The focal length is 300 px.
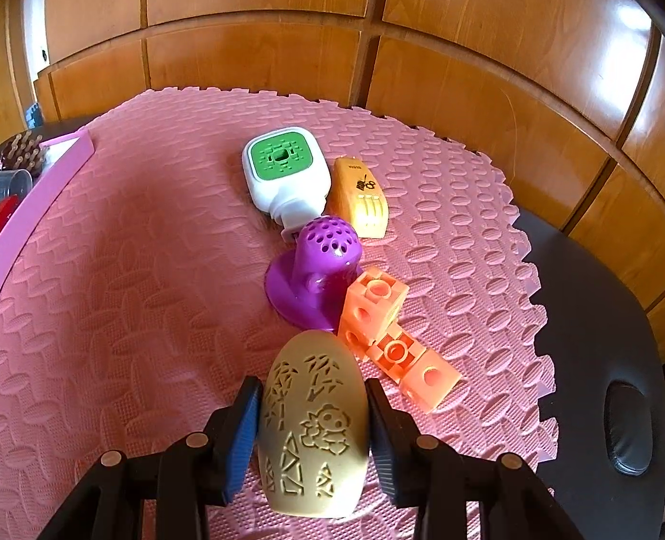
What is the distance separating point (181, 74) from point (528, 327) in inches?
22.62

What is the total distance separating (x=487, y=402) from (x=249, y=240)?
171 mm

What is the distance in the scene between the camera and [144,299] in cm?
13.8

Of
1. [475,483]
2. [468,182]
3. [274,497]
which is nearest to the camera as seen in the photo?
[475,483]

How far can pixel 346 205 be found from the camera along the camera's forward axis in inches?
6.91

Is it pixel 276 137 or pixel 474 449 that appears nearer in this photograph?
pixel 474 449

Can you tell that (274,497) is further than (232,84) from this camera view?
No

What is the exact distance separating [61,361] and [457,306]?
23.6 centimetres

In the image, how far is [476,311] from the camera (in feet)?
0.573

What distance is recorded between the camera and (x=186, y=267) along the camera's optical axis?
0.515 ft

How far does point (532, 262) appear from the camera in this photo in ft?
0.762

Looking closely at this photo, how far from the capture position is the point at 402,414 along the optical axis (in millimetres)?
88

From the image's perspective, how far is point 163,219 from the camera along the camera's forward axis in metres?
0.179

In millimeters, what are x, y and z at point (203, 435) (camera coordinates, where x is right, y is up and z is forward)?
(-38, -48, 71)

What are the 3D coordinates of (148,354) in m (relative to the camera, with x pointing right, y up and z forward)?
(-0.090, -0.039, 0.119)

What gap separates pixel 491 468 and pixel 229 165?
0.854 feet

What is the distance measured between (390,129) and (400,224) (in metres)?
0.190

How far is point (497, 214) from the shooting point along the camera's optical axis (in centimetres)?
26.0

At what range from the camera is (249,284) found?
15.7 centimetres

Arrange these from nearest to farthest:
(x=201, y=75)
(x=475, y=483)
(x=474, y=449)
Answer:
(x=475, y=483) → (x=474, y=449) → (x=201, y=75)

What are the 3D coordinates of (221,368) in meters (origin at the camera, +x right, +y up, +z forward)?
(-0.051, -0.045, 0.124)

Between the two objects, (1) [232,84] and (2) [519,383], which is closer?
(2) [519,383]
